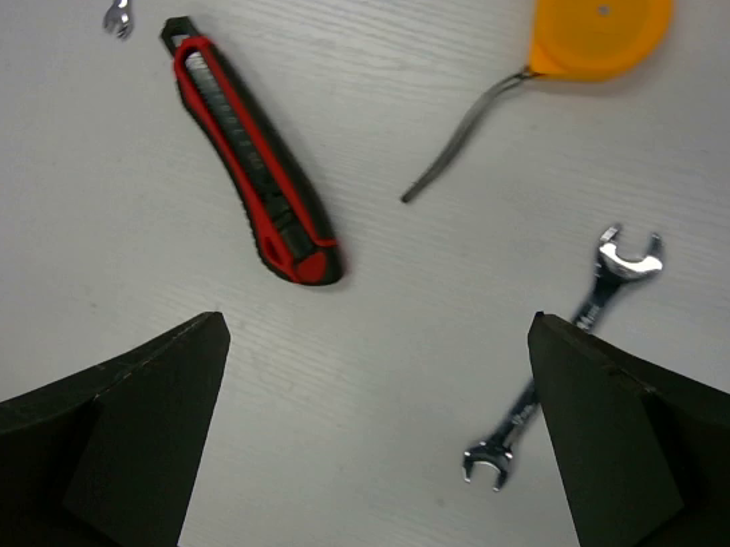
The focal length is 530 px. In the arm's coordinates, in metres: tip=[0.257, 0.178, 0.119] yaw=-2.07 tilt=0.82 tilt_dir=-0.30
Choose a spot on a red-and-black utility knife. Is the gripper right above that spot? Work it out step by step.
Red-and-black utility knife: at (296, 245)
Spot straight below the gripper: (428, 278)
Error right in the image ≈ -0.063 m
Error up in the image ≈ 0.017 m
Image right, in the arm's axes = (cos(yaw), sin(yaw)) = (cos(-2.07), sin(-2.07)) = (-0.479, -0.878)
Image up, in the arm's axes = (-sin(yaw), cos(yaw)) = (0.878, -0.479)
Move = error right * image right + error up * image up = -0.063 * (-0.479, -0.878) + 0.017 * (0.878, -0.479) = (0.045, 0.047) m
New position = tip + move = (0.257, 0.178) + (0.045, 0.047) = (0.302, 0.225) m
Length of the move = sqrt(0.045^2 + 0.047^2) = 0.065 m
Lined up (within 0.02 m)? 0.065 >= 0.02, so no
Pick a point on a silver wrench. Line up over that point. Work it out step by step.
Silver wrench: at (615, 272)
Spot straight below the gripper: (428, 278)
Error right in the image ≈ 0.087 m
Error up in the image ≈ 0.004 m
Image right, in the arm's axes = (cos(yaw), sin(yaw)) = (cos(-2.07), sin(-2.07)) = (-0.479, -0.878)
Image up, in the arm's axes = (-sin(yaw), cos(yaw)) = (0.878, -0.479)
Move = error right * image right + error up * image up = 0.087 * (-0.479, -0.878) + 0.004 * (0.878, -0.479) = (-0.038, -0.078) m
New position = tip + move = (0.257, 0.178) + (-0.038, -0.078) = (0.219, 0.100) m
Length of the move = sqrt((-0.038)^2 + (-0.078)^2) = 0.087 m
Lined up before the move (within 0.02 m)? 0.087 >= 0.02, so no
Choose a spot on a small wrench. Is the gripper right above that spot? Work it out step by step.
Small wrench: at (118, 18)
Spot straight below the gripper: (428, 278)
Error right in the image ≈ -0.172 m
Error up in the image ≈ 0.143 m
Image right, in the arm's axes = (cos(yaw), sin(yaw)) = (cos(-2.07), sin(-2.07)) = (-0.479, -0.878)
Image up, in the arm's axes = (-sin(yaw), cos(yaw)) = (0.878, -0.479)
Move = error right * image right + error up * image up = -0.172 * (-0.479, -0.878) + 0.143 * (0.878, -0.479) = (0.208, 0.083) m
New position = tip + move = (0.257, 0.178) + (0.208, 0.083) = (0.465, 0.261) m
Length of the move = sqrt(0.208^2 + 0.083^2) = 0.224 m
Lined up (within 0.02 m)? 0.224 >= 0.02, so no
